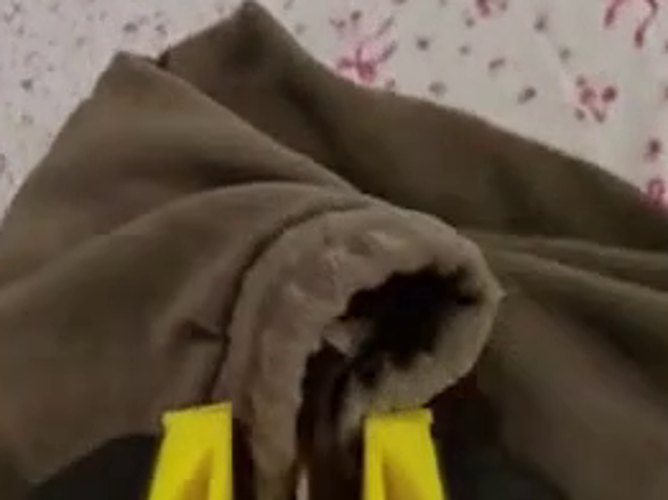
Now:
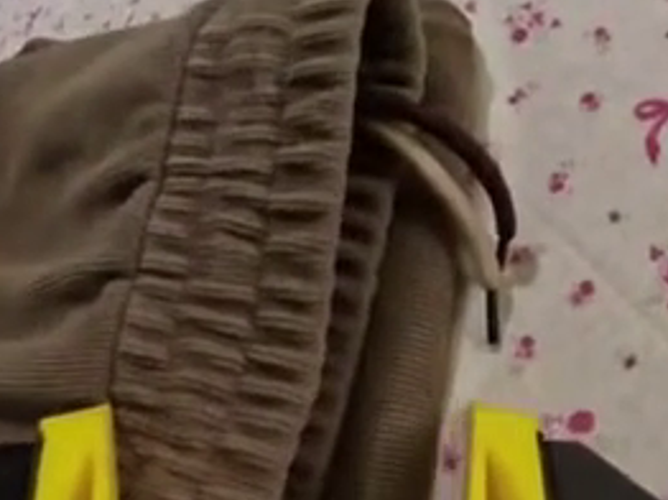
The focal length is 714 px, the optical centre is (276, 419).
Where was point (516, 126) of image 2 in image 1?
out of view
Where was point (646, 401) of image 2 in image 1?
out of view
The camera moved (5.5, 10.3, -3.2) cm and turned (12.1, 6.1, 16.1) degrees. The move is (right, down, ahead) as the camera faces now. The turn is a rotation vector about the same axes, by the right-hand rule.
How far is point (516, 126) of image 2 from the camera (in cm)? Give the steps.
In image 1: out of view, so can't triangulate
Depth: about 19.1 cm
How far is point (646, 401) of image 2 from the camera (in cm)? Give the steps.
In image 1: out of view, so can't triangulate
Depth: about 15.3 cm
